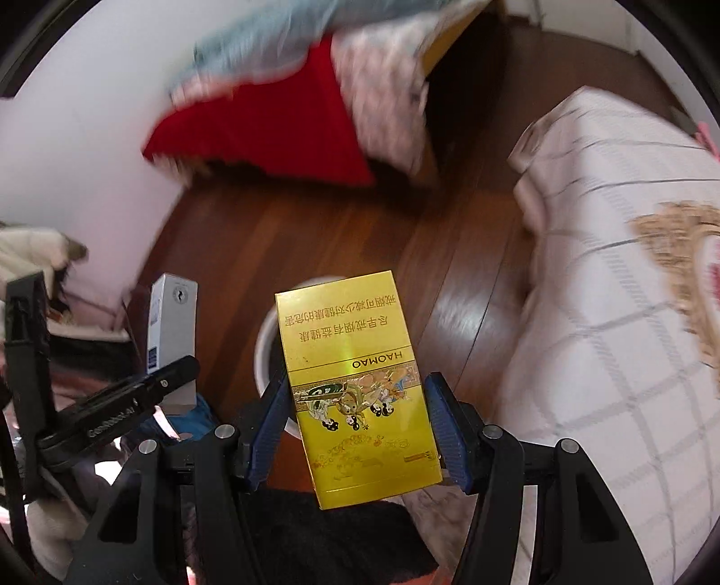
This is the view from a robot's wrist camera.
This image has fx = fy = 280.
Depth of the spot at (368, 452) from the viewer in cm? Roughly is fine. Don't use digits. eleven centimetres
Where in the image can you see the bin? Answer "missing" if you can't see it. (266, 342)
